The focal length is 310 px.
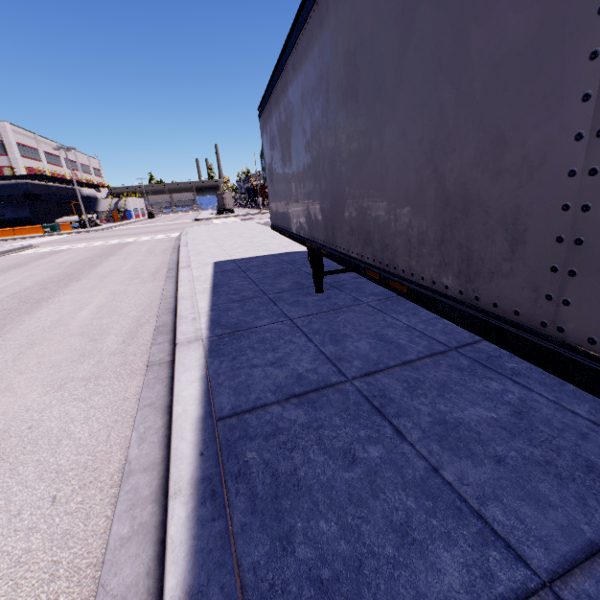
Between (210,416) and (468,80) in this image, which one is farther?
(210,416)

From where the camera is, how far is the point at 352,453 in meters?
2.08

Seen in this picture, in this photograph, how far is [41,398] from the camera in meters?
3.56

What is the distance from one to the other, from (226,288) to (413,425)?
4.86m

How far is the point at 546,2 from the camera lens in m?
1.12

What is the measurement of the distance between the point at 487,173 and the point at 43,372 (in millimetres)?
5374

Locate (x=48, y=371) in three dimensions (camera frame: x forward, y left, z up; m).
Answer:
(4.18, 3.42, -0.97)

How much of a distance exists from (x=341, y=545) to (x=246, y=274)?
6.37m

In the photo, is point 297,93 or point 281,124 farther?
point 281,124

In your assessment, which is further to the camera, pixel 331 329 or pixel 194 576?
pixel 331 329

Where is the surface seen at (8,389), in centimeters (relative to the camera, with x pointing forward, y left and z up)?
(381, 362, -112)

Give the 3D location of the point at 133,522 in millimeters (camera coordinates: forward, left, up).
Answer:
(1957, 1063, -1428)

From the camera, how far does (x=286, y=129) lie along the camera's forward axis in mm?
5119

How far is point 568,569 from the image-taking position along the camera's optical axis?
136cm

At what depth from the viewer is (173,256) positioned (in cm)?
1260

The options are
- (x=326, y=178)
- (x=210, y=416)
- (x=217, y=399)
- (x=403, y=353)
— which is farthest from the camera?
(x=326, y=178)

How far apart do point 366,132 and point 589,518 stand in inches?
112

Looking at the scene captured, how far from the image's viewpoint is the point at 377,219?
2.60 meters

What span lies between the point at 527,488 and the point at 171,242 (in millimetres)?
19199

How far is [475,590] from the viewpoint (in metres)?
1.32

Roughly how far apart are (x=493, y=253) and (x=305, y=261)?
22.7 ft

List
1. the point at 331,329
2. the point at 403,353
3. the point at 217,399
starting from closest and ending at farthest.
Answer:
1. the point at 217,399
2. the point at 403,353
3. the point at 331,329

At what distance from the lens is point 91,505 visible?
2181mm
